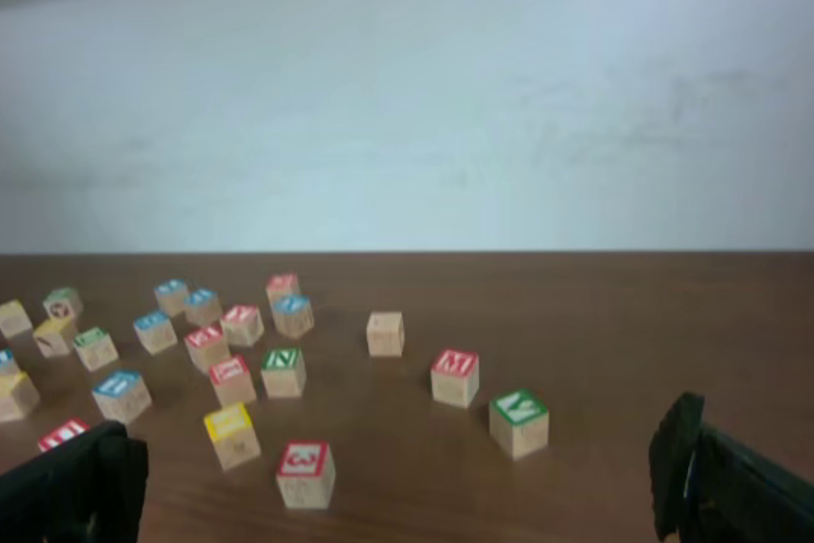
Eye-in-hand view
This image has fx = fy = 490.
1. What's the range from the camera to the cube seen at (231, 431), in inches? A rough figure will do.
It's roughly 14 inches from the lens.
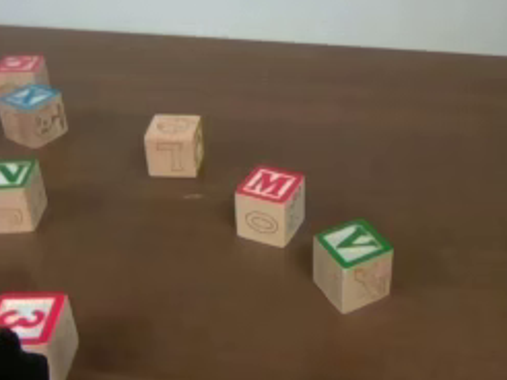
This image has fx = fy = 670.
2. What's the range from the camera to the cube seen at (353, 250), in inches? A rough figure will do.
It's roughly 13 inches from the lens.
